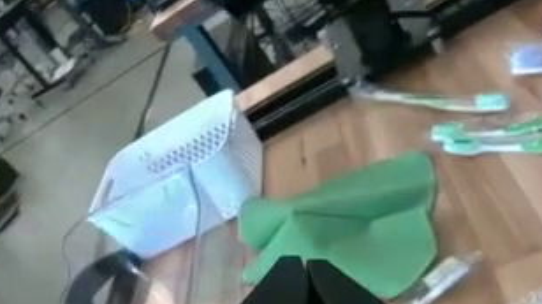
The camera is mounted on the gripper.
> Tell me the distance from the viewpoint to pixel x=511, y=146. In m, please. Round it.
Depth: 0.49 m.
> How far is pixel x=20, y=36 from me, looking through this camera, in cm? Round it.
Somewhere near 590 cm.
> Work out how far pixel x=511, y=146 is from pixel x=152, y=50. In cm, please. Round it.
530 cm
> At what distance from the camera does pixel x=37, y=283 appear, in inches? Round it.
Depth: 123 in.
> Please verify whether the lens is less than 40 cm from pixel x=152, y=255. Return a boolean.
false
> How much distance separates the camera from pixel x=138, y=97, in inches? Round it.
That's 185 in.
